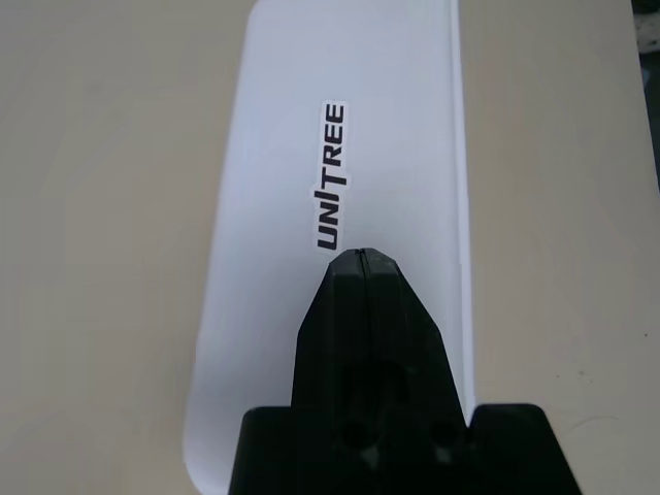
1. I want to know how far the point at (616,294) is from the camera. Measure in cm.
About 14.4 cm.
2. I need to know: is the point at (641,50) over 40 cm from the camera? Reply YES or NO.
NO.
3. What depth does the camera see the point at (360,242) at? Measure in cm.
About 13.6 cm.
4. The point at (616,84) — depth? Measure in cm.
About 17.0 cm.
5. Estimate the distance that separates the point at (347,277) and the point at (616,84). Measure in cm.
About 16.2 cm.
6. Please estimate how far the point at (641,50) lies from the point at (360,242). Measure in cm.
About 15.4 cm.
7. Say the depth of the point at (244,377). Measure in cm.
About 12.4 cm.
